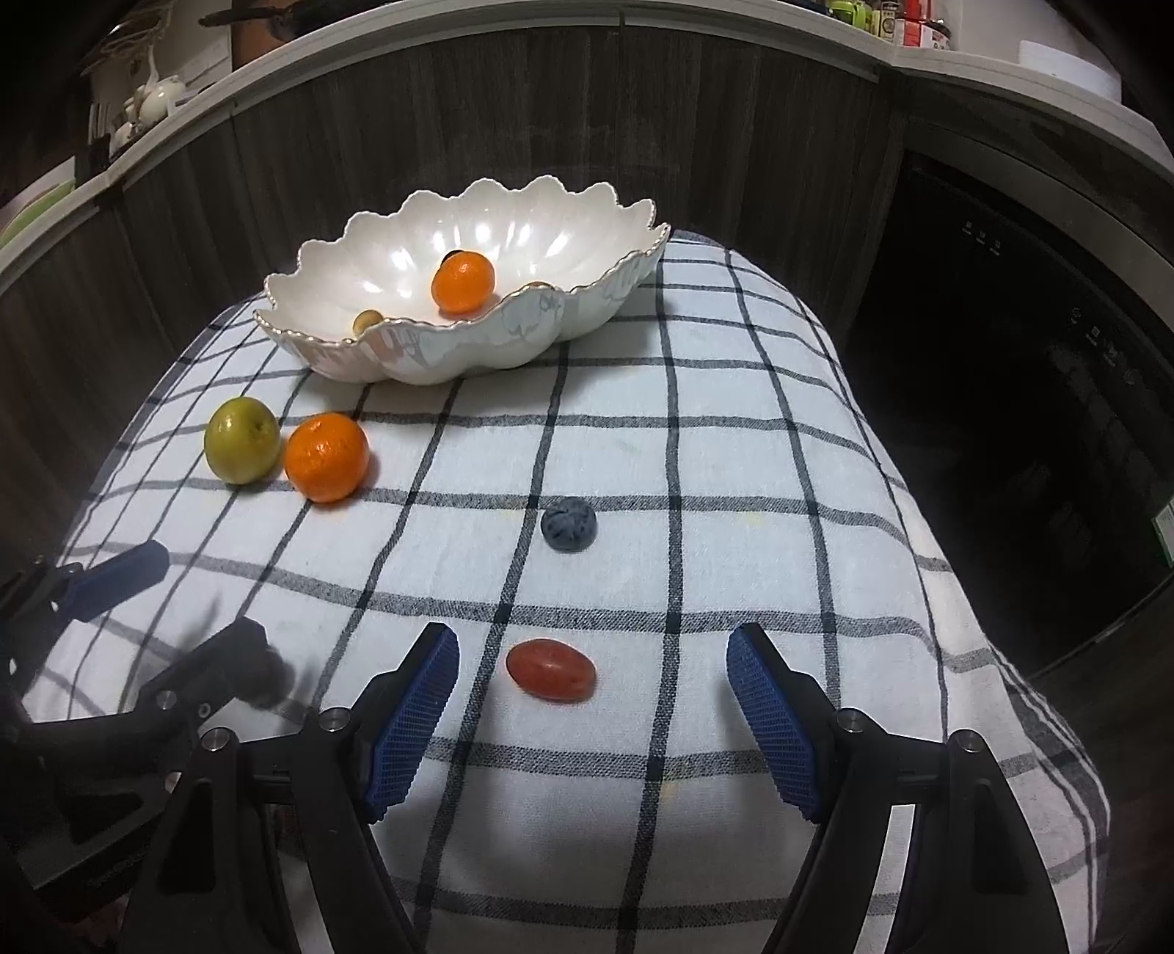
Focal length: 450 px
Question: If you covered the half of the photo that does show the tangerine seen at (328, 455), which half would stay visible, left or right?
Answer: right

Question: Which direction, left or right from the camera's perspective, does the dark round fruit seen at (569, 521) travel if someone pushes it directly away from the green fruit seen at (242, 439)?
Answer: right

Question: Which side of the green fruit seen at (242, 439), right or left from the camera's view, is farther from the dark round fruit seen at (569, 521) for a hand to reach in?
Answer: left

